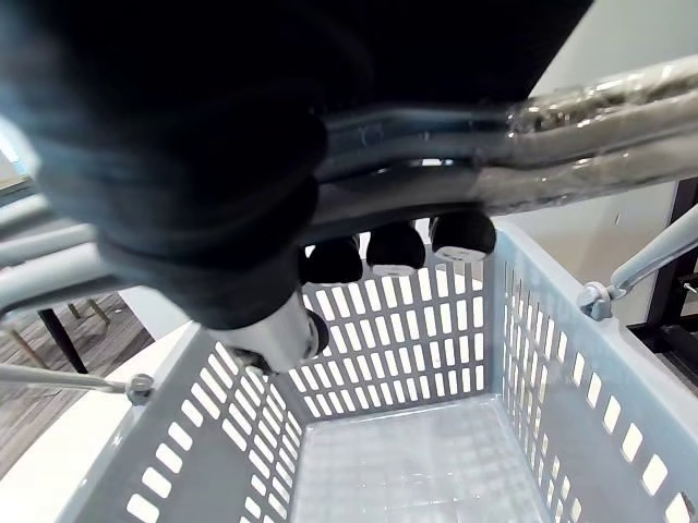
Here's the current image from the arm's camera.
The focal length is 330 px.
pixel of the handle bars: (567, 121)
